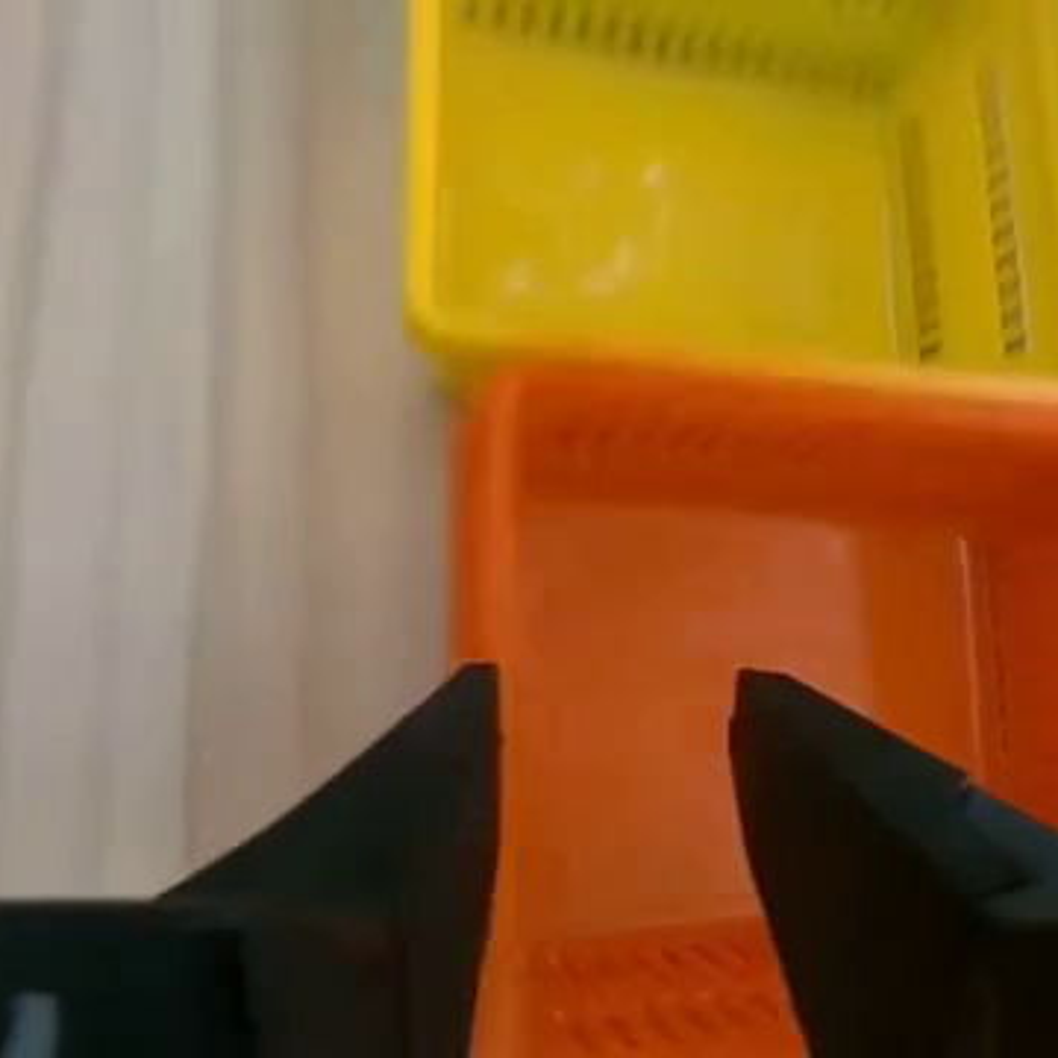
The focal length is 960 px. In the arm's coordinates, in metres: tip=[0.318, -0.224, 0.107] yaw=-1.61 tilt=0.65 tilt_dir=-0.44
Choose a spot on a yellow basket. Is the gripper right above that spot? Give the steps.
Yellow basket: pixel (742, 186)
Where the gripper would land: (439, 727)
Error right in the image ≈ 0.077 m
Error up in the image ≈ 0.146 m
Image right, in the arm's axes = (cos(yaw), sin(yaw)) = (cos(-1.61), sin(-1.61)) = (-0.039, -0.999)
Image up, in the arm's axes = (-sin(yaw), cos(yaw)) = (0.999, -0.039)
Move = error right × image right + error up × image up = 0.077 × (-0.039, -0.999) + 0.146 × (0.999, -0.039) = (0.143, -0.083) m
Target = tip + move = (0.318, -0.224) + (0.143, -0.083) = (0.461, -0.307) m
Distance to move = √(0.143² + (-0.083)²) = 0.165 m
Lined up (within 0.02 m)? 0.165 ≥ 0.02, so no
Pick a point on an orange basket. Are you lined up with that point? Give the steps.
Orange basket: pixel (938, 553)
Where the gripper would land: (439, 727)
Error right in the image ≈ 0.130 m
Error up in the image ≈ 0.047 m
Image right, in the arm's axes = (cos(yaw), sin(yaw)) = (cos(-1.61), sin(-1.61)) = (-0.039, -0.999)
Image up, in the arm's axes = (-sin(yaw), cos(yaw)) = (0.999, -0.039)
Move = error right × image right + error up × image up = 0.130 × (-0.039, -0.999) + 0.047 × (0.999, -0.039) = (0.042, -0.132) m
Target = tip + move = (0.318, -0.224) + (0.042, -0.132) = (0.360, -0.356) m
Distance to move = √(0.042² + (-0.132)²) = 0.139 m
Lined up (within 0.02 m)? 0.139 ≥ 0.02, so no
